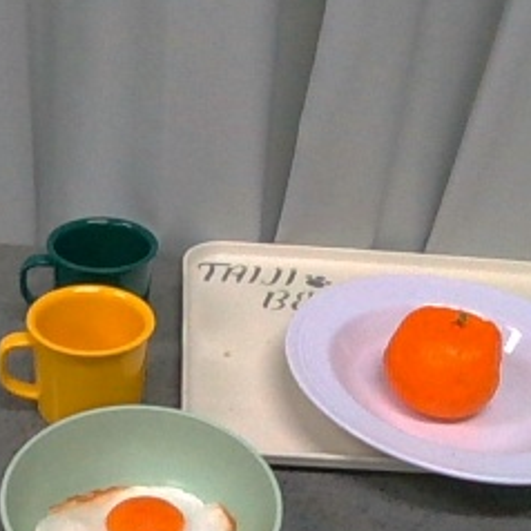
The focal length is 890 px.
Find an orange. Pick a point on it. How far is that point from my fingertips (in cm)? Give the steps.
Where the fingertips would meet: at (244, 520), depth ~ 10.2 cm
Orange: at (447, 351), depth ~ 54.5 cm
Forward = object depth - fingertip depth = 54.5 - 10.2 = 44.3 cm
Right of the fingertips ~ 16.9 cm
Down from the fingertips ~ -2.3 cm
Total distance = sqrt(forward**2 + right**2 + down**2) = sqrt(44.3**2 + 16.9**2 + (-2.3)**2) = 47.5 cm
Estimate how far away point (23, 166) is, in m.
0.72
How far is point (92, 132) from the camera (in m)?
0.70
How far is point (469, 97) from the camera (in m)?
0.67
